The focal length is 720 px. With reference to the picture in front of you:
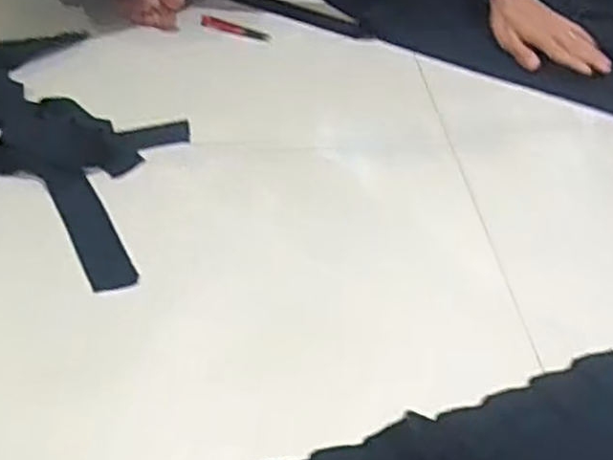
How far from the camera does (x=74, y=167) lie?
0.799 meters

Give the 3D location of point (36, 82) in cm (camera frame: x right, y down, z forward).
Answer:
(-34.2, -18.7, 91.3)

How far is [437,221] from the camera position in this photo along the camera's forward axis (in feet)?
2.512

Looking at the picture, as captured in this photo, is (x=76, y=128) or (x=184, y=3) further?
(x=184, y=3)

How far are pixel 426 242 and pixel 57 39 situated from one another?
1.969ft

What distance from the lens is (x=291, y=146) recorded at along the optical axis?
0.937 meters

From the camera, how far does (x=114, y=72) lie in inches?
36.92

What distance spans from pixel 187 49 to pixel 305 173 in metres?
0.270

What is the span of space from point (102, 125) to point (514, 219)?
534 millimetres

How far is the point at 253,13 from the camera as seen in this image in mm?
1067

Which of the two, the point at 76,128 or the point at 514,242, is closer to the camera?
the point at 76,128

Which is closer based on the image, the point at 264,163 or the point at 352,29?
the point at 264,163

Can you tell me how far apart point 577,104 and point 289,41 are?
1.311 ft

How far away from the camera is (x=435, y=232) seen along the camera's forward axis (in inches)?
29.63

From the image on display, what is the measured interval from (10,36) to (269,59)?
1.187ft

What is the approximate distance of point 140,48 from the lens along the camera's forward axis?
98.5 cm

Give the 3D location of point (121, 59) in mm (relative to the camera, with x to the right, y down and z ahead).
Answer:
(-246, -227, 961)

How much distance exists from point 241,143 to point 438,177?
0.260m

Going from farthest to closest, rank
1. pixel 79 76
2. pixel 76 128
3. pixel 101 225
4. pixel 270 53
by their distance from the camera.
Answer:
pixel 270 53
pixel 79 76
pixel 76 128
pixel 101 225

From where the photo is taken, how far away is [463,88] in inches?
37.51

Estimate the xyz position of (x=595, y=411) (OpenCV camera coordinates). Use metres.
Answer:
(0.239, 0.150, 0.603)

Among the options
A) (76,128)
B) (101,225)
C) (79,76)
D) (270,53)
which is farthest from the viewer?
(270,53)

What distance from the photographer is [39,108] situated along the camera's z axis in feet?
2.842
